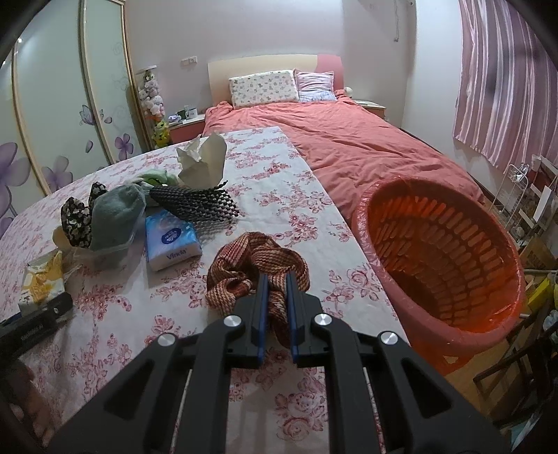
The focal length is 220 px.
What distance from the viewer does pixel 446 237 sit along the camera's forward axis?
1.001 feet

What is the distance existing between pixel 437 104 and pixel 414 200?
273.0 centimetres

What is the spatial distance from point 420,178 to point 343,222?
0.640ft

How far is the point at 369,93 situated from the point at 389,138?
1.69 meters

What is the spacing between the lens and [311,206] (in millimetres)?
238

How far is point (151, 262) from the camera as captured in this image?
167mm

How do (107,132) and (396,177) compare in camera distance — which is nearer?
(396,177)

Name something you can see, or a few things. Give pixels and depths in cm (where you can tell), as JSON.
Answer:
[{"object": "red-brown woven cloth", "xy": [244, 265], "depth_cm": 12.4}, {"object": "clear tub", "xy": [107, 251]}, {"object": "grey-green cloth", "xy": [115, 213], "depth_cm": 16.0}, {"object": "blue tissue pack", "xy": [171, 241], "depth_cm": 18.0}, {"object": "orange basket", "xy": [439, 258], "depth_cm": 32.8}, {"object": "bed", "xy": [349, 146], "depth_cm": 100.8}]

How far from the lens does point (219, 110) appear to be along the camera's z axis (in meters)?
1.73

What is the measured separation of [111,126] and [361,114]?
219.2 centimetres

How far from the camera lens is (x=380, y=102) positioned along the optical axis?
90.13 inches

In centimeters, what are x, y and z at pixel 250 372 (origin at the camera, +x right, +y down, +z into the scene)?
(-1.8, 9.4, 11.7)

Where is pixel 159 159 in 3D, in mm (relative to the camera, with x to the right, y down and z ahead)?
(-253, -148, 392)

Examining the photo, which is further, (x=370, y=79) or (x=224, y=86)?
(x=370, y=79)

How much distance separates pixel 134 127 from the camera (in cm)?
175.7

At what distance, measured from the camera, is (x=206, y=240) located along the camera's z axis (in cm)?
20.7

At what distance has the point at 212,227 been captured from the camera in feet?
0.72
